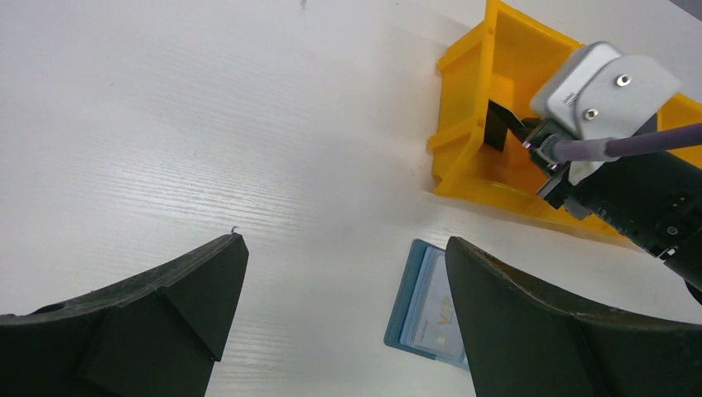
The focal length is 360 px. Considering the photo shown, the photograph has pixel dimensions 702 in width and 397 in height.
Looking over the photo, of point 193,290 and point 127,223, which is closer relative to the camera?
point 193,290

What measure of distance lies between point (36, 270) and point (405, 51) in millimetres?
360

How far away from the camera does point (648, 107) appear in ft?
0.55

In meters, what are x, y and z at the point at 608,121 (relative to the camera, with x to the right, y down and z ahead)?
(0.123, -0.040, 0.173)

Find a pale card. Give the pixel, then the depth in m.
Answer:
(435, 322), 0.333 m

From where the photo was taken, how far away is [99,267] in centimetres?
25.1

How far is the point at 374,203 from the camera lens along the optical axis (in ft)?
1.11

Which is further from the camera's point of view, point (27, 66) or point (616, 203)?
point (27, 66)

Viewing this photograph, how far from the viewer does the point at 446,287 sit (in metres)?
0.34

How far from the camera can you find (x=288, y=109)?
1.042 ft

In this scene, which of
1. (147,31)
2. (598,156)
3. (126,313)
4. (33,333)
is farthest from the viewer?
(147,31)

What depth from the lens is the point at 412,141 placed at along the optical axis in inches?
14.26

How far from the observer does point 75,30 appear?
264 mm

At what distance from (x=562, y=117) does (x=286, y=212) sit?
212mm

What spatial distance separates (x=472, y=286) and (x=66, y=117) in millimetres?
295

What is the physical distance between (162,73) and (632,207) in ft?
1.13

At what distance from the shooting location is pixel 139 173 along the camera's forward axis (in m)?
0.27

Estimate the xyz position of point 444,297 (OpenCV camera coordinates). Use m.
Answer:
(0.083, 0.089, 0.338)
